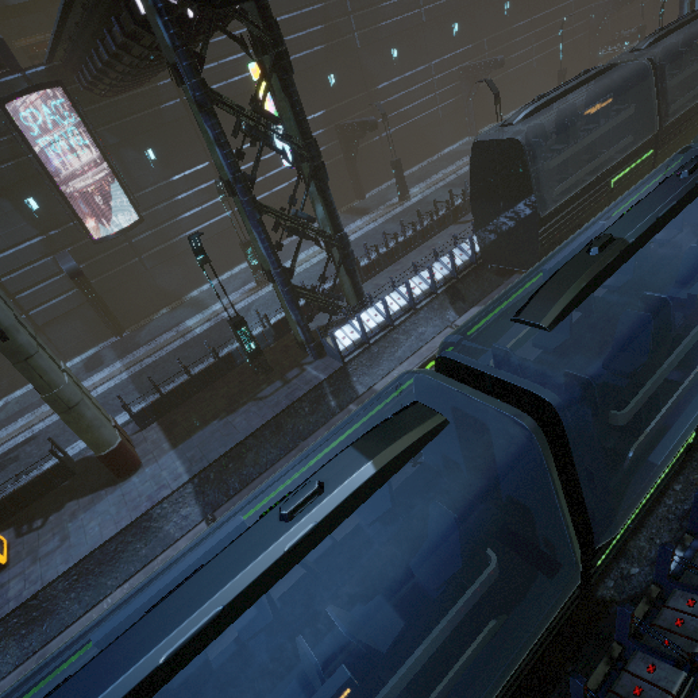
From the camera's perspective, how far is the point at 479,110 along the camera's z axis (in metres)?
35.3

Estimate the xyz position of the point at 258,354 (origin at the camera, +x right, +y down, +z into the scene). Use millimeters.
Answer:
(-3243, 196, 15472)

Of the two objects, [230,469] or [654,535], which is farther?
[230,469]

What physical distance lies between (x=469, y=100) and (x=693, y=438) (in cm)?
3304

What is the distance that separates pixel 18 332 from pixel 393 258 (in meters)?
14.5

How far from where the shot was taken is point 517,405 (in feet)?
17.9

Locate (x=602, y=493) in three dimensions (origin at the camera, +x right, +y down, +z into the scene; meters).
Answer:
(4.29, 2.45, 7.28)

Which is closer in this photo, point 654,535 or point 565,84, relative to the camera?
point 654,535

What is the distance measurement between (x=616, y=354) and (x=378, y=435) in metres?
4.39

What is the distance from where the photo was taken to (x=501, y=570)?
6787 millimetres

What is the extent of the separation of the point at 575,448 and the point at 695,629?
3.61m

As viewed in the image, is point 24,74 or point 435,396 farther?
point 24,74

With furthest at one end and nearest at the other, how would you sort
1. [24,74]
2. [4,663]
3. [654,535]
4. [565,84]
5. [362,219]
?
[362,219]
[24,74]
[565,84]
[4,663]
[654,535]

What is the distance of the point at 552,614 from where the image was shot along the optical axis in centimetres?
585

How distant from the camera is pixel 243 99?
80.4 ft

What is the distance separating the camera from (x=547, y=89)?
3946 centimetres

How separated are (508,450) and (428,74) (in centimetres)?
3335

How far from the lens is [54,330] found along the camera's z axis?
73.4 feet

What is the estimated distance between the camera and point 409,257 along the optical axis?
801 inches

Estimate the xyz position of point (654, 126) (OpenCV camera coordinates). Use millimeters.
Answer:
(12057, -8802, 17162)

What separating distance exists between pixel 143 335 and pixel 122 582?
45.8ft

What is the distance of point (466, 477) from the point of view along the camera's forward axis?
6.72m

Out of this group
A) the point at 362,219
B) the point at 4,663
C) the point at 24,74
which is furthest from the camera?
the point at 362,219
